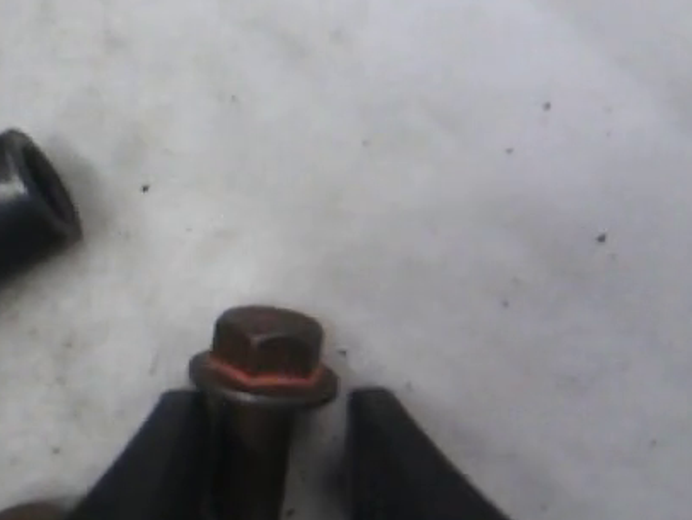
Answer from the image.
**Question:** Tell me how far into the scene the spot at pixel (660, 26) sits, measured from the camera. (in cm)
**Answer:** 12.3 cm

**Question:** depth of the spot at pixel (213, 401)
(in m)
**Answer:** 0.109 m

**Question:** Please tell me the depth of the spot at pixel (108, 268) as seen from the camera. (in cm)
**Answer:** 12.0 cm

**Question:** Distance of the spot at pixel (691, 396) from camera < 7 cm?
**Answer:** No

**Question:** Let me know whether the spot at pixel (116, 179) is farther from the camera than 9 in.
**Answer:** No

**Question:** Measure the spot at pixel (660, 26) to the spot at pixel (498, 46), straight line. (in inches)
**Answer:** 0.9 in

